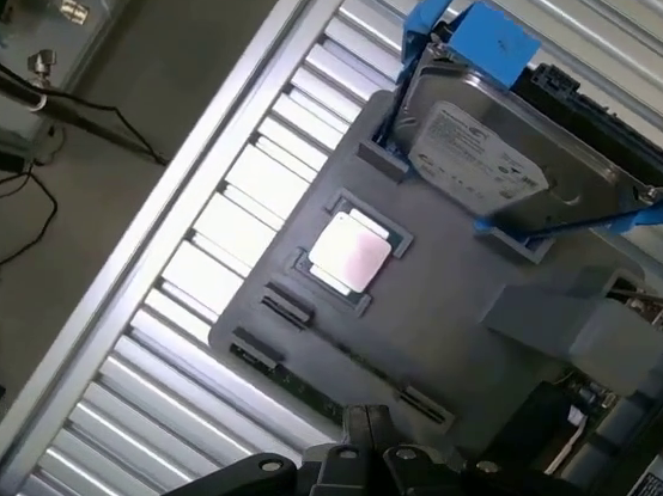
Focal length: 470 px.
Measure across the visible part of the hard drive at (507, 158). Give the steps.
True span ≈ 9.9 cm
Opposite edges: (404, 98), (607, 217)
Span in the image = √((607 − 404)² + (217 − 98)²) = 235 px
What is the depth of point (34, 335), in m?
1.187
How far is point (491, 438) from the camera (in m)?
0.311
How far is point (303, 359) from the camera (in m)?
0.315
